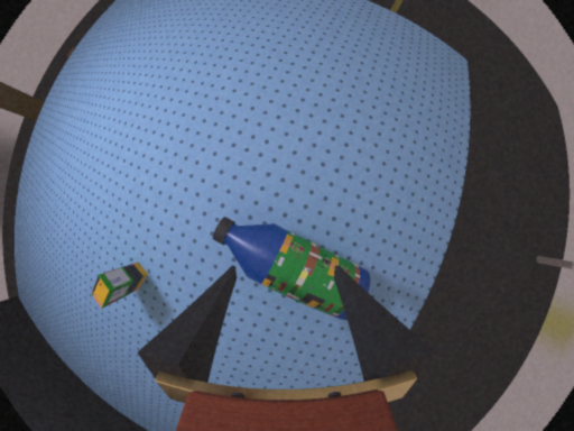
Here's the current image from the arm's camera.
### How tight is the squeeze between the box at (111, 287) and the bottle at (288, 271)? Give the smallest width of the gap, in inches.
5.6

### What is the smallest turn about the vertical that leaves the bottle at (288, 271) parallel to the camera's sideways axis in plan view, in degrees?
27

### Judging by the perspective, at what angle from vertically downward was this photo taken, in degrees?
0

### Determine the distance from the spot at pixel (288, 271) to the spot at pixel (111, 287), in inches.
8.6

